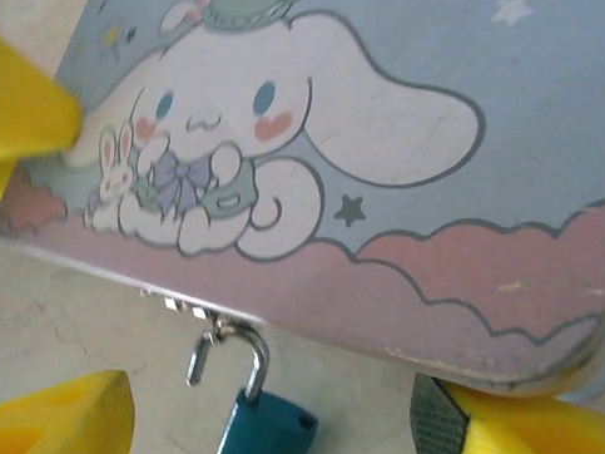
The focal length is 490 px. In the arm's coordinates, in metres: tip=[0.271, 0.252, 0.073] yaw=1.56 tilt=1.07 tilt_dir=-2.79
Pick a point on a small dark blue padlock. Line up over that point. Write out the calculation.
Small dark blue padlock: pixel (267, 437)
Where the gripper would land: (395, 420)
Offset right in the image ≈ -0.030 m
Offset up in the image ≈ -0.004 m
Image right, in the arm's axes = (cos(yaw), sin(yaw)) = (cos(1.56), sin(1.56)) = (0.011, 1.000)
Image up, in the arm's axes = (-sin(yaw), cos(yaw)) = (-1.000, 0.011)
Move = offset right × image right + offset up × image up = -0.030 × (0.011, 1.000) + (-0.004) × (-1.000, 0.011) = (0.004, -0.030) m
Target = tip + move = (0.271, 0.252) + (0.004, -0.030) = (0.275, 0.222) m
Length of the move = √(0.004² + (-0.030)²) = 0.030 m
Already lined up (within 0.02 m)? 0.030 ≥ 0.02, so no
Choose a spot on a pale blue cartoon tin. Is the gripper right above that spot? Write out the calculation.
Pale blue cartoon tin: pixel (434, 57)
Where the gripper would land: (395, 420)
Offset right in the image ≈ 0.043 m
Offset up in the image ≈ 0.049 m
Image right, in the arm's axes = (cos(yaw), sin(yaw)) = (cos(1.56), sin(1.56)) = (0.011, 1.000)
Image up, in the arm's axes = (-sin(yaw), cos(yaw)) = (-1.000, 0.011)
Move = offset right × image right + offset up × image up = 0.043 × (0.011, 1.000) + 0.049 × (-1.000, 0.011) = (-0.049, 0.044) m
Target = tip + move = (0.271, 0.252) + (-0.049, 0.044) = (0.222, 0.296) m
Length of the move = √((-0.049)² + 0.044²) = 0.066 m
Lined up (within 0.02 m)? 0.066 ≥ 0.02, so no
